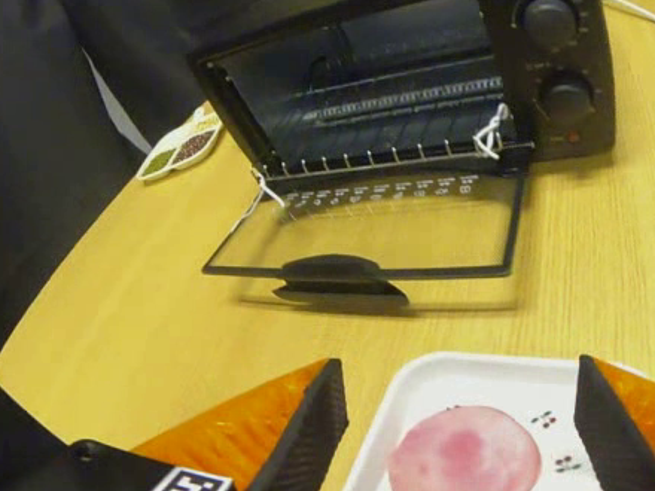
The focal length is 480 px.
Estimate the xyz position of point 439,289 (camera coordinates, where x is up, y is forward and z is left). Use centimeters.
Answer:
(-3.6, 32.8, -7.7)

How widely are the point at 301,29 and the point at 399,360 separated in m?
0.269

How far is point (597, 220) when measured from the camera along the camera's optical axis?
11.79 inches

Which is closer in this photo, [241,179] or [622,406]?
[622,406]

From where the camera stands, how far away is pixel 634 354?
22.4cm

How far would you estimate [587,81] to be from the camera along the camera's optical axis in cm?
27.3

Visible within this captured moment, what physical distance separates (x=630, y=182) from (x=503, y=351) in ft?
0.595

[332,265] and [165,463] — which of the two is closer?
[165,463]

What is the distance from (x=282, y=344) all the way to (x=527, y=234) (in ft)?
0.687

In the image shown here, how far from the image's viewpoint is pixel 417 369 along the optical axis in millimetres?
270

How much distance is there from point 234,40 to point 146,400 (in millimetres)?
358

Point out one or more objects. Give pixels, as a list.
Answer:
- toaster oven (411, 58)
- pink meat slice (465, 464)

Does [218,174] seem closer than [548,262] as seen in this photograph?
No

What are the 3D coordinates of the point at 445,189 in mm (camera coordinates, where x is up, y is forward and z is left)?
(54, 398, -101)

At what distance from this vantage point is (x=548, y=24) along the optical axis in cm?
23.8

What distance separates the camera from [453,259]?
0.337 meters

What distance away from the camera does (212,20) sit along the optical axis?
871mm

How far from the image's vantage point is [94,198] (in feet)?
3.404
